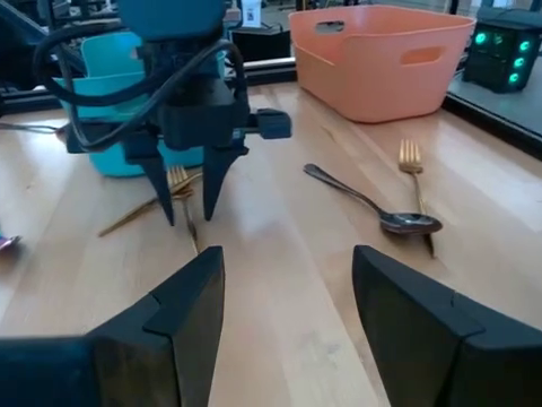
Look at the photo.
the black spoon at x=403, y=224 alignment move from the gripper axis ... right by 11.3 centimetres; down by 6.5 centimetres
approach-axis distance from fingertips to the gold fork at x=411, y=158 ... 30.2 centimetres
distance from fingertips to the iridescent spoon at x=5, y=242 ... 31.5 centimetres
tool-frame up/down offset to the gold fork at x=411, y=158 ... down by 4.0 centimetres
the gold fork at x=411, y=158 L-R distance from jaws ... right by 16.6 centimetres
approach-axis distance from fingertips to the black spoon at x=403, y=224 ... 17.9 centimetres
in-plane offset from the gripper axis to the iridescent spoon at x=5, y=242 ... left by 23.1 centimetres; down by 9.0 centimetres
